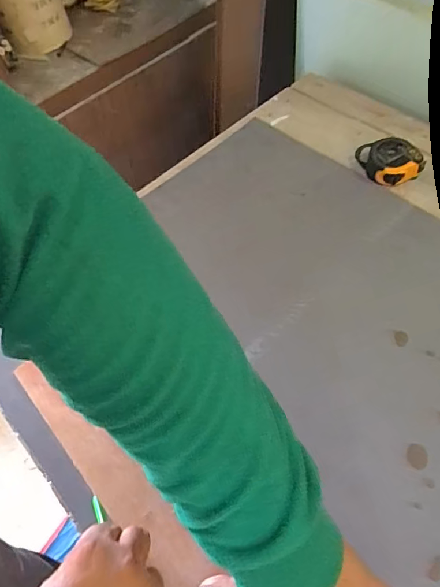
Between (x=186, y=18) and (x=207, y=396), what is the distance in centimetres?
86.7

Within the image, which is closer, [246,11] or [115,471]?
[115,471]

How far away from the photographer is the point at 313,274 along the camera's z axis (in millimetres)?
526

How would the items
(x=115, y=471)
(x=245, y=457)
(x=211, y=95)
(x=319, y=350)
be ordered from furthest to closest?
1. (x=211, y=95)
2. (x=319, y=350)
3. (x=115, y=471)
4. (x=245, y=457)

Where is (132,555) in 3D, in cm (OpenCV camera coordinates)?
(-5.5, 16.5, 28.3)

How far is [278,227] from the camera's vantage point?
1.850ft

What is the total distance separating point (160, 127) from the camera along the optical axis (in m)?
0.888

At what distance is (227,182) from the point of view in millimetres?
613

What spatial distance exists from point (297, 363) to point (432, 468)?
0.155 m

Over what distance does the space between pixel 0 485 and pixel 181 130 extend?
101.5 centimetres

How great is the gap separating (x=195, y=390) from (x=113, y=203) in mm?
86

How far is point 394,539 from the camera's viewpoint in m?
0.374

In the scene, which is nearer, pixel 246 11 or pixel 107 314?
pixel 107 314

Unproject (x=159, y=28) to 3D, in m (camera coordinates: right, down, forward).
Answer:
(-0.112, -0.492, 0.834)

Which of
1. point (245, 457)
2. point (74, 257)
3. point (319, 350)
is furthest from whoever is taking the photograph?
point (319, 350)

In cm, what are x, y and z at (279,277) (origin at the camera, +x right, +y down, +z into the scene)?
(6.9, -1.8, 52.4)

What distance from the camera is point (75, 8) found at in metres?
0.877

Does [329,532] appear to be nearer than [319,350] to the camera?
Yes

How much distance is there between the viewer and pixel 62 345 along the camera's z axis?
17.4cm

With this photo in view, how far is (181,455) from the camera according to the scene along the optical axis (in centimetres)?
20.8

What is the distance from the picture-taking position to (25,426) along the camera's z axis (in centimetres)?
46.3

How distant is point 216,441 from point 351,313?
0.330 m

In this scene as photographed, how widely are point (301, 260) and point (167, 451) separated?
368 mm
